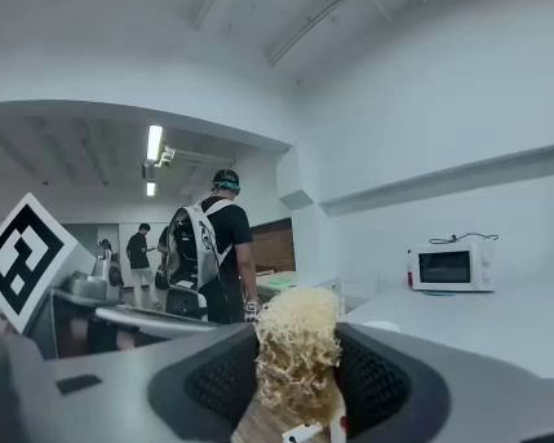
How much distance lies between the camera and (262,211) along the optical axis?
2.880 metres

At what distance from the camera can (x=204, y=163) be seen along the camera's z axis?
3.856 metres

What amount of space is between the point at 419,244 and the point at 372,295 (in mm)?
531

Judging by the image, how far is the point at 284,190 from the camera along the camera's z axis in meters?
2.090

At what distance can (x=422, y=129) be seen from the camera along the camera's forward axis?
43.21 inches

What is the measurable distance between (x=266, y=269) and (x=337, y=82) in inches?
105.64

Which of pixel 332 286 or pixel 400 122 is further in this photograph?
pixel 332 286

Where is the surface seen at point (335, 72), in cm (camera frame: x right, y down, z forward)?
(58.0, -158.6, 172.6)

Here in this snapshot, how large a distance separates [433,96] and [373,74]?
0.616 meters

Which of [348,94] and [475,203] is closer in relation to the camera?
[475,203]

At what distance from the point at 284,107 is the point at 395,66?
1.197 meters

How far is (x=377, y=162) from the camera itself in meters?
1.408

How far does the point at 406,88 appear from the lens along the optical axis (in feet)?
3.821

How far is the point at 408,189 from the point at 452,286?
866 millimetres

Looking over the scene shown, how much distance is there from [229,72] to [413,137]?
1.752m

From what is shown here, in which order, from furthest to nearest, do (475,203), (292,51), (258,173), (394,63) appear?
(258,173) > (292,51) > (394,63) > (475,203)

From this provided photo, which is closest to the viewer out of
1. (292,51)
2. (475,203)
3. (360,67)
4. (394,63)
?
(475,203)

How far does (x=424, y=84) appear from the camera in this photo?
1044 mm

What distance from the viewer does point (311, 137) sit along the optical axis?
2000mm

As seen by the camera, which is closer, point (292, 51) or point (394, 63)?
point (394, 63)

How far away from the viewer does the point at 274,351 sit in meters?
0.095

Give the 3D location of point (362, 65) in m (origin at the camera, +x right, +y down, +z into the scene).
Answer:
(0.773, -1.503, 1.463)

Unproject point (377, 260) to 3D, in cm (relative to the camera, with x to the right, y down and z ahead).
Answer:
(87.5, 33.9, 154.2)
